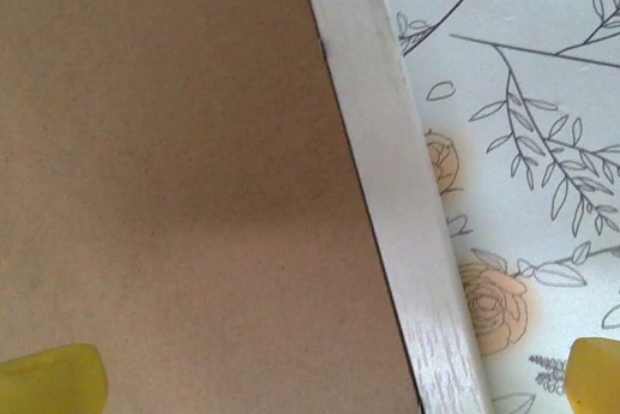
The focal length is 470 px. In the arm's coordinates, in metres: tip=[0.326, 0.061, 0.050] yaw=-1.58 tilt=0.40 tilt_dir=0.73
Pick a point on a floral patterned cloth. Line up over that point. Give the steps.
Floral patterned cloth: at (557, 47)
Where the gripper would land: (365, 304)
Gap right in the picture ≈ 0.044 m
Gap up in the picture ≈ 0.063 m
Picture right, in the arm's axes = (cos(yaw), sin(yaw)) = (cos(-1.58), sin(-1.58)) = (-0.009, -1.000)
Picture up, in the arm's axes = (-sin(yaw), cos(yaw)) = (1.000, -0.009)
Move = gap right × picture right + gap up × picture up = 0.044 × (-0.009, -1.000) + 0.063 × (1.000, -0.009) = (0.063, -0.045) m
New position = tip + move = (0.326, 0.061) + (0.063, -0.045) = (0.389, 0.016) m
Length of the move = √(0.063² + (-0.045)²) = 0.077 m
Lined up already (within 0.02 m)? 0.077 ≥ 0.02, so no
